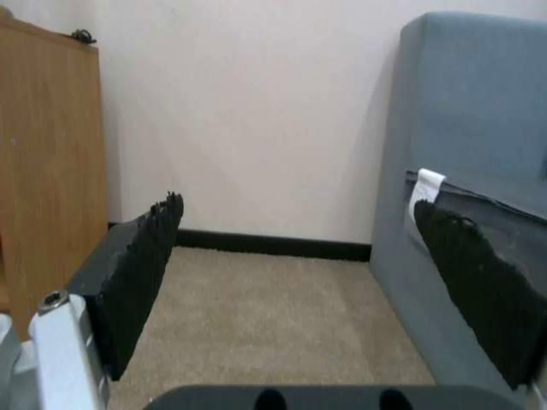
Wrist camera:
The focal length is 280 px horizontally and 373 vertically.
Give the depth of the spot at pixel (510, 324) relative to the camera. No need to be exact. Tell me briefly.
The camera is 8 centimeters from the spot at pixel (510, 324).

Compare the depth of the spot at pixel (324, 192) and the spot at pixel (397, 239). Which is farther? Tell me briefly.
The spot at pixel (324, 192) is further away.

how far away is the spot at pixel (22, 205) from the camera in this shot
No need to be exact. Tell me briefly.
Somewhere near 50 centimeters.

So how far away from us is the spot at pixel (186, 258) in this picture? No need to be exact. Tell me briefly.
85 centimeters.

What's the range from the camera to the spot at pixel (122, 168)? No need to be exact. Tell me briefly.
Close to 86 centimeters.

